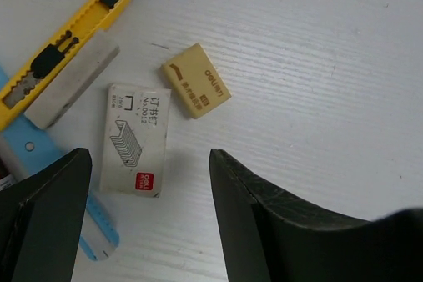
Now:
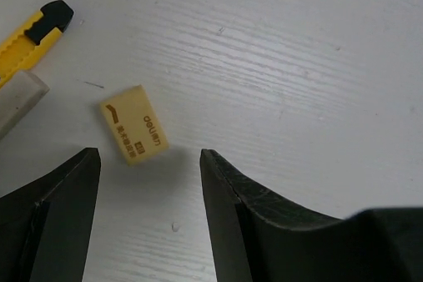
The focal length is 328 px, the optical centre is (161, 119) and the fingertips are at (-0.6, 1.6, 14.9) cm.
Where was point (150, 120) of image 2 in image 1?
[211, 73]
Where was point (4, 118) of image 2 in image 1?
[87, 72]
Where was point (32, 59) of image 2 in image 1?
[108, 21]
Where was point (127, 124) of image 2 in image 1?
[190, 80]
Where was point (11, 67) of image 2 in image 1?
[89, 30]
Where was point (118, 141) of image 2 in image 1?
[184, 96]
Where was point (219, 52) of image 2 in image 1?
[273, 13]
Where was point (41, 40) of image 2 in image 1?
[114, 4]
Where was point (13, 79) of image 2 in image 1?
[94, 37]
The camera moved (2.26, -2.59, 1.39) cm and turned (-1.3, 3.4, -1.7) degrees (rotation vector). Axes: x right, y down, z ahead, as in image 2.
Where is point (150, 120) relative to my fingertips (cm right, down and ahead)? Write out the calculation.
In image 1: (211, 73)
Lens distortion: small
Corrected for the turn = (211, 73) rotated by (1.3, -3.4, 1.7) degrees = (193, 67)
Parallax in y = 67 - 120 = -53 px
Pixels from centre = 67 - 119 = -52 px
Depth = (focal length * move down - pixels from centre * move ahead) / parallax = (328 * (-2.59) - (-52) * 1.39) / (-53) = (-849.52 - (-72.28)) / (-53) = -777.24 / (-53) = 14.7 cm
Right of the camera = (x - centre x) * depth / focal length = (150 - 161) * 14.7 / 328 = -0.5 cm
Down from the camera = (y - centre y) * depth / focal length = (120 - 119) * 14.7 / 328 = 0.0 cm
Offset = (right, down, depth) - fingertips = (-0.5, 0.0, 14.7) - (-0.6, 1.6, 14.9) = (0.1, -1.6, -0.2) cm
Is that point where the fingertips would close? maybe
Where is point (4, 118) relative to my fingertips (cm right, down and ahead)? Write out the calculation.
In image 1: (87, 72)
Lens distortion: small
Corrected for the turn = (87, 72) rotated by (1.3, -3.4, 1.7) degrees = (68, 61)
Parallax in x = 68 - 4 = 64 px
Pixels from centre = 68 - 161 = -93 px
Depth = (focal length * move right - pixels from centre * move ahead) / parallax = (328 * 2.26 - (-93) * 1.39) / 64 = (741.28 - (-129.27)) / 64 = 870.55 / 64 = 13.6 cm
Right of the camera = (x - centre x) * depth / focal length = (4 - 161) * 13.6 / 328 = -6.5 cm
Down from the camera = (y - centre y) * depth / focal length = (118 - 119) * 13.6 / 328 = 0.0 cm
Offset = (right, down, depth) - fingertips = (-6.5, 0.0, 13.6) - (-0.6, 1.6, 14.9) = (-5.9, -1.6, -1.3) cm
Is that point where the fingertips would close? no
